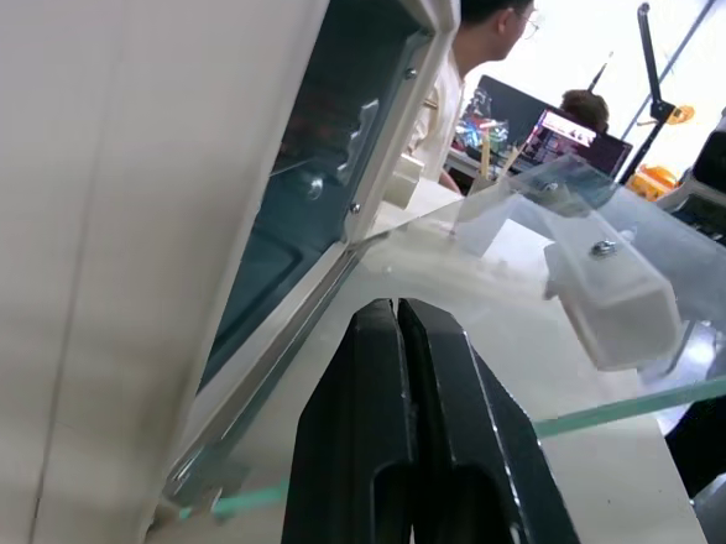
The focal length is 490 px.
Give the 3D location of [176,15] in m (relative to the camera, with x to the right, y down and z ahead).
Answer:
(-0.027, -0.037, 0.069)

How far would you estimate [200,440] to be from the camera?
19.3 centimetres

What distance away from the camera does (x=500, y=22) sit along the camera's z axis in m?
1.012

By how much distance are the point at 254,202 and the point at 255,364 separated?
6.93 inches

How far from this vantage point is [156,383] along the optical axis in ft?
0.313

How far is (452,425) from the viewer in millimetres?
62

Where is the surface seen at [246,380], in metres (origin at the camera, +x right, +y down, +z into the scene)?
(-0.056, 0.052, 0.232)

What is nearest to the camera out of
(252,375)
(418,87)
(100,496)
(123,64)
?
(123,64)

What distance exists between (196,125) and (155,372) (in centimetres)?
4.9

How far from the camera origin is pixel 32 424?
99mm

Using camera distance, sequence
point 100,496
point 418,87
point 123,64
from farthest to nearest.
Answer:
point 418,87, point 100,496, point 123,64

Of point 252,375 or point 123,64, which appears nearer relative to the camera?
point 123,64

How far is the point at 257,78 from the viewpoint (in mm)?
73

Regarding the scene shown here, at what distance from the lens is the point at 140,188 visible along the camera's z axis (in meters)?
0.077

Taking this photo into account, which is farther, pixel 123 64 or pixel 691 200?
pixel 691 200

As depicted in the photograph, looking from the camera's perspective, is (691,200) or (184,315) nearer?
(184,315)

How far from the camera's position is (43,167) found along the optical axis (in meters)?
0.077

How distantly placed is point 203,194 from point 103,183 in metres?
0.017

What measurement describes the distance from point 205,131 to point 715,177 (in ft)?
0.856

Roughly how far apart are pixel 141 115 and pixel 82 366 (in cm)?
5.1

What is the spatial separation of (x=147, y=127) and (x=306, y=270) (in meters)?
0.281

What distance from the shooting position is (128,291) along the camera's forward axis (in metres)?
0.087

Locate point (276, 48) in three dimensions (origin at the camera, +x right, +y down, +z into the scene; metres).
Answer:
(-0.013, -0.033, 0.072)
